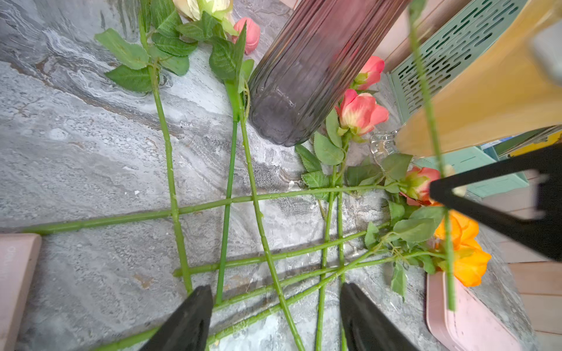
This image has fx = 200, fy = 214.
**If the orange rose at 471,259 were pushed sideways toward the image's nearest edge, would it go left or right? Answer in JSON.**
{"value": "right"}

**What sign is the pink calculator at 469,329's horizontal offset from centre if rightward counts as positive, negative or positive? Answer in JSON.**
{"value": "positive"}

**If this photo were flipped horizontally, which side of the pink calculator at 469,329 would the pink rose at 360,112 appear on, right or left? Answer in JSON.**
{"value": "right"}

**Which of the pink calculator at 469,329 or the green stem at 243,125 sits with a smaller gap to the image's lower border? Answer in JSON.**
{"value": "the pink calculator"}

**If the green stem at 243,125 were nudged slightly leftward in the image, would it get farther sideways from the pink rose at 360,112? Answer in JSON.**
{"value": "yes"}

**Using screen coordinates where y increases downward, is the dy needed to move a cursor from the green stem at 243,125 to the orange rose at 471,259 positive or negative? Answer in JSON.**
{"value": "positive"}

